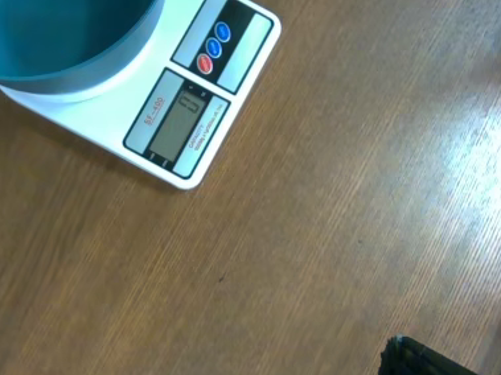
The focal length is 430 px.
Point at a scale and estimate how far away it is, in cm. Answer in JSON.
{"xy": [156, 115], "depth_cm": 31.5}
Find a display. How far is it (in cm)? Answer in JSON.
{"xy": [185, 111], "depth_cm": 31.7}
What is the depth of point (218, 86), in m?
0.321
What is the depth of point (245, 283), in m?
0.313
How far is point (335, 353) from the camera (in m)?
0.302
